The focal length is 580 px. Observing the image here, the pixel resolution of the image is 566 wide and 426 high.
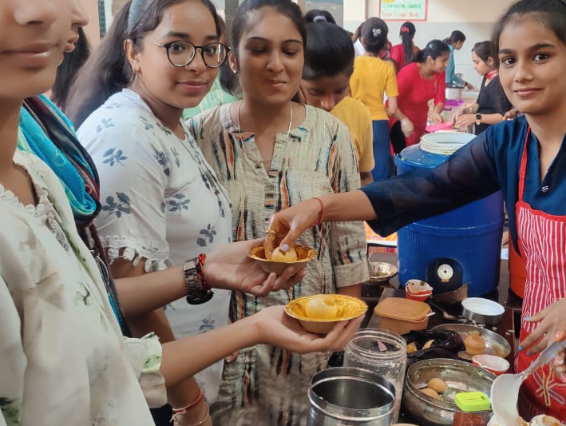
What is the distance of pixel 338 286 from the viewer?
6.52ft

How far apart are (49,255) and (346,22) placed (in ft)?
34.1

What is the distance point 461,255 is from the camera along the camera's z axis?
2135 millimetres

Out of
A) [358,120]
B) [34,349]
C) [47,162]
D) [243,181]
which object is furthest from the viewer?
[358,120]

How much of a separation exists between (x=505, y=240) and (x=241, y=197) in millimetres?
2255

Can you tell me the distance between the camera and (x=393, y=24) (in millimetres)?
10493

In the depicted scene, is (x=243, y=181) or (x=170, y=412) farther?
(x=243, y=181)

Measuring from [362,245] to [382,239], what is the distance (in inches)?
47.0

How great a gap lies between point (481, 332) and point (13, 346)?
1.41 m

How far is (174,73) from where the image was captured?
63.7 inches

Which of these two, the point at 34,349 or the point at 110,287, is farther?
the point at 110,287

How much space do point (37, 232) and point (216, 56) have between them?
106 cm

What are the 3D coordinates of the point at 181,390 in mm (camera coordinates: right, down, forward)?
(-242, 435, 1470)

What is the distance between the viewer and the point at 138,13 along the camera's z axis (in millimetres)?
1689

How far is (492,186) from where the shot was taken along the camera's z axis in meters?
1.86

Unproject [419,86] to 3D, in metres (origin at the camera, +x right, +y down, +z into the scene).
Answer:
(1.50, -1.38, 6.19)

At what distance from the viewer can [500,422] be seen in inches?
45.2

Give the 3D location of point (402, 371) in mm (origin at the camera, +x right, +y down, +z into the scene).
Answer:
(300, 393, 1416)

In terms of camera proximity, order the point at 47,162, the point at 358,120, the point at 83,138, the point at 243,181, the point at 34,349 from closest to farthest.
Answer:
the point at 34,349, the point at 47,162, the point at 83,138, the point at 243,181, the point at 358,120

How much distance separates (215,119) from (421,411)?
3.72ft

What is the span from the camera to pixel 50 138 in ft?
3.65

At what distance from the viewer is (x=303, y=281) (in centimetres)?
185

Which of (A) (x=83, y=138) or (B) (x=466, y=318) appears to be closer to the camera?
(A) (x=83, y=138)
